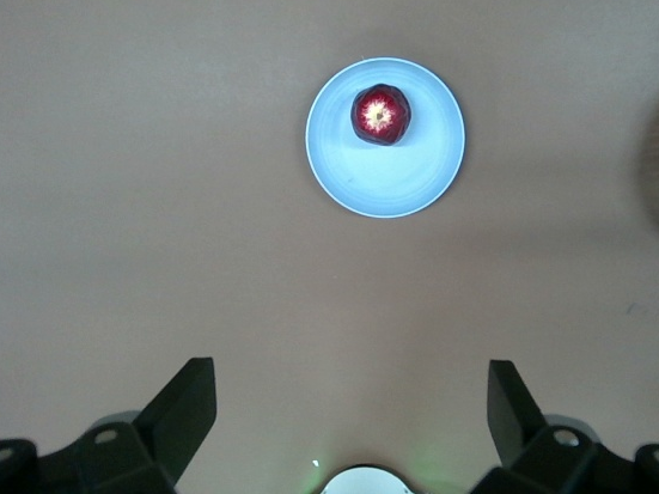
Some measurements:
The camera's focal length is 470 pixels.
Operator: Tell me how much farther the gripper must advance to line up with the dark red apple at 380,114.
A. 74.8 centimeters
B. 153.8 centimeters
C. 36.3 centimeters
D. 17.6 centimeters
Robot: C
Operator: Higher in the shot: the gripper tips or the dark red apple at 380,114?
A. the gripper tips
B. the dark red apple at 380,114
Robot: B
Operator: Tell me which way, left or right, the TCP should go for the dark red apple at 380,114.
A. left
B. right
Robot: B
